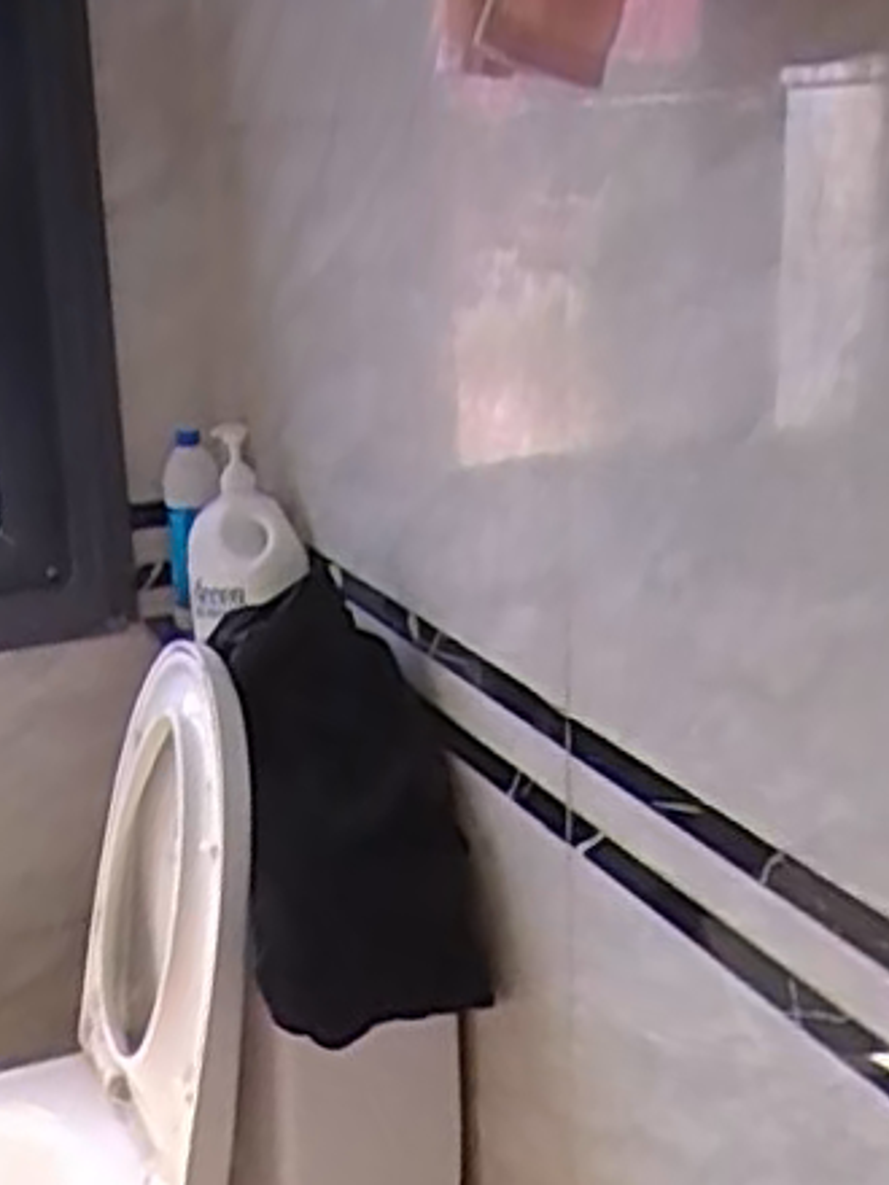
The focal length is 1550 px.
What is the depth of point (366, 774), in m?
1.241
